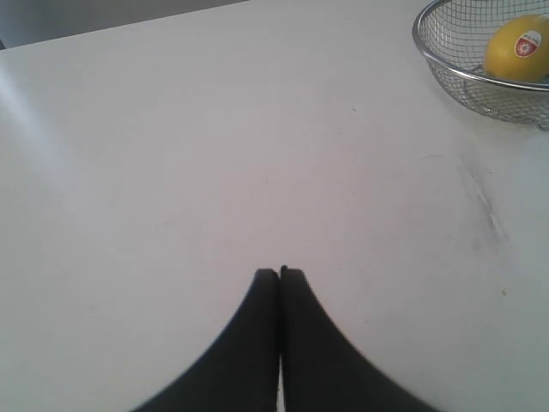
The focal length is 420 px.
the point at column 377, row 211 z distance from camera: 0.307 metres.
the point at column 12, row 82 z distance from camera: 0.557 metres.
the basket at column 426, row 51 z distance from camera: 0.345 metres.
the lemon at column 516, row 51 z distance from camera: 0.346 metres.
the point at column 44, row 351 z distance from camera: 0.265 metres.
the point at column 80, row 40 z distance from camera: 0.634 metres.
